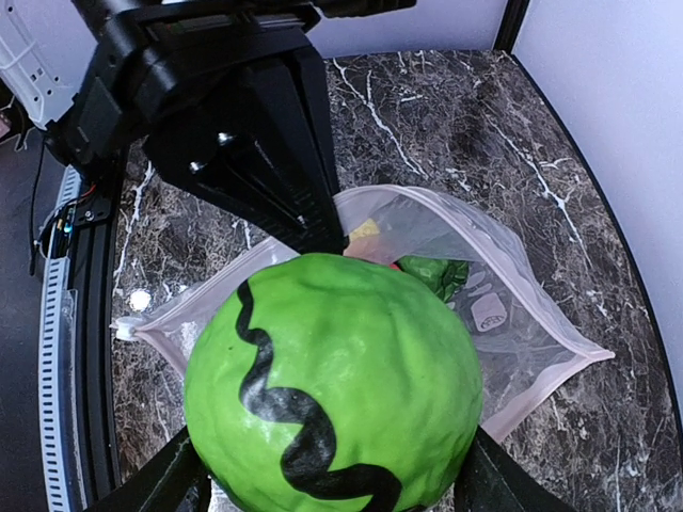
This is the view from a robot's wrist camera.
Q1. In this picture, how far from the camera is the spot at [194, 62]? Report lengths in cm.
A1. 8.0

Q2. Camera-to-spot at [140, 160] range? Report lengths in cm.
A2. 49.2

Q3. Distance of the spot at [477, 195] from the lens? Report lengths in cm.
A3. 45.0

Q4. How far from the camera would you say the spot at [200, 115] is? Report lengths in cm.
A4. 10.7

